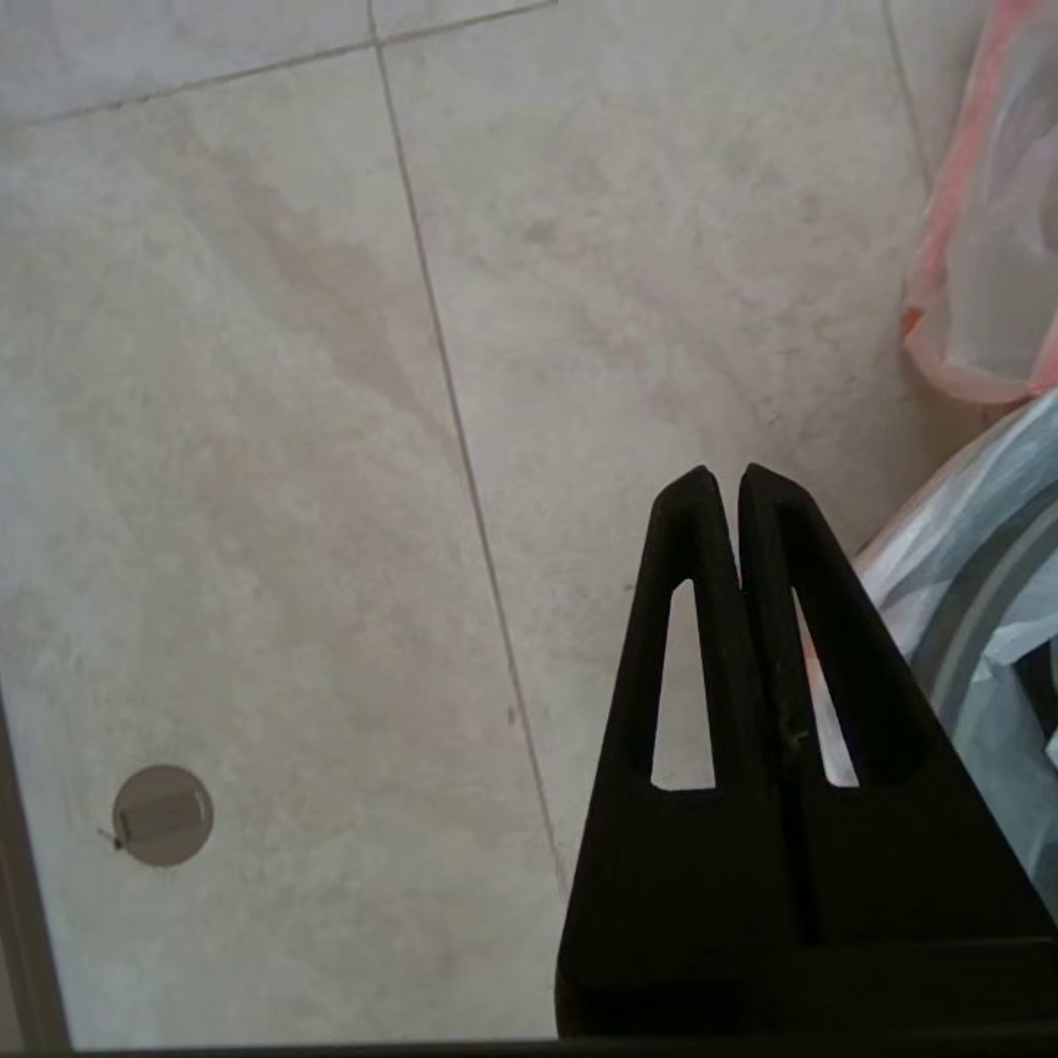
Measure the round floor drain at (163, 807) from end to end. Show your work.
Real size: about 6.2 cm
Opposite edges: (163, 764), (163, 867)
Apparent size = 867 - 764 = 103 px
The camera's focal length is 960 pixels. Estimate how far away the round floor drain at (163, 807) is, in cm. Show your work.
Distance = focal length * real size / apparent size = 960 * 6.2 / 103 = 57.8 cm
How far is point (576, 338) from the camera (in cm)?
58.1
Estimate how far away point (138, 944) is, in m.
0.576
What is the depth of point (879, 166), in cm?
57.2
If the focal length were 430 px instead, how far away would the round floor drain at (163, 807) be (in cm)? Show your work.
Distance = focal length * real size / apparent size = 430 * 6.2 / 103 = 25.9 cm
